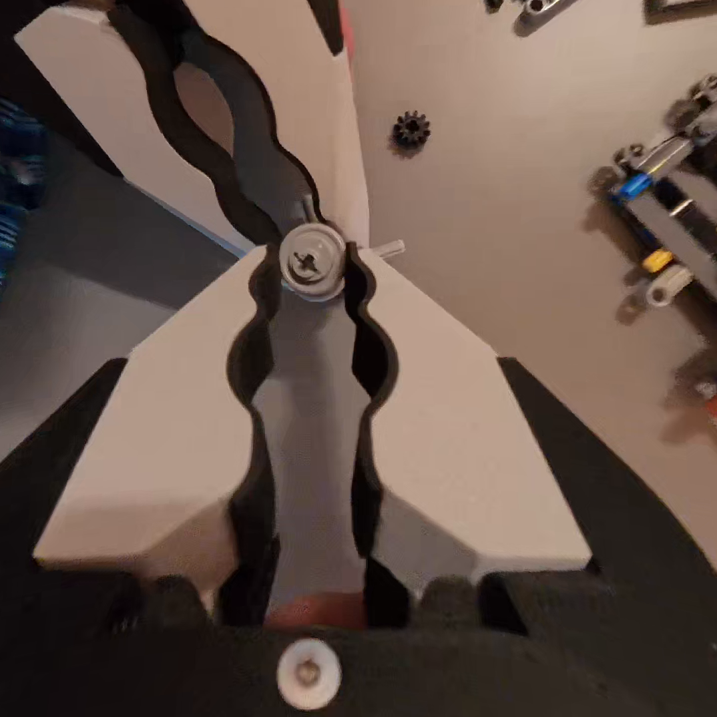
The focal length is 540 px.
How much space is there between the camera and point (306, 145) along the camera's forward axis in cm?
13.4

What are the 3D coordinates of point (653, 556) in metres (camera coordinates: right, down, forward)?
(0.034, 0.023, 0.070)

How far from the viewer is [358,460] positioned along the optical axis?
0.079 meters

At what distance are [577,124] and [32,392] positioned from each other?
232mm

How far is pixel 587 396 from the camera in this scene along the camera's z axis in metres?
0.199

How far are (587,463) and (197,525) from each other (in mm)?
53

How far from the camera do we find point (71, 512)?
0.067 m

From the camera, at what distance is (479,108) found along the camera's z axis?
0.622 feet

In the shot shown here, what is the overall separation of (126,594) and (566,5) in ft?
0.717

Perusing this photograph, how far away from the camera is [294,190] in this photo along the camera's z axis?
0.645ft

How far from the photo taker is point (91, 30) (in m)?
0.114

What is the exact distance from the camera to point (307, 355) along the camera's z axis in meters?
0.203

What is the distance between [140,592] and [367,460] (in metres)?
0.033

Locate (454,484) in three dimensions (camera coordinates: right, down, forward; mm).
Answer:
(12, 16, 75)

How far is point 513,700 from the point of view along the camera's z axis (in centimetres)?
5.3

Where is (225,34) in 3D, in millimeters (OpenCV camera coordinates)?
(-31, -75, 115)
